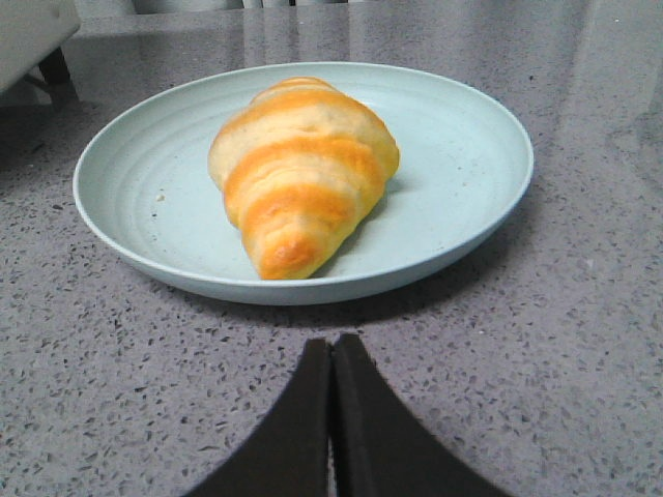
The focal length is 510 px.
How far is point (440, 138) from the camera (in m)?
0.28
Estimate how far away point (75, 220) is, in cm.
24.0
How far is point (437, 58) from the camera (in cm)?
39.2
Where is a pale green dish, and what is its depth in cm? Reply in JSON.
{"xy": [457, 156], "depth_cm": 26.1}
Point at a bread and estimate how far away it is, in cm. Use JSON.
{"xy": [301, 171], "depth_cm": 19.4}
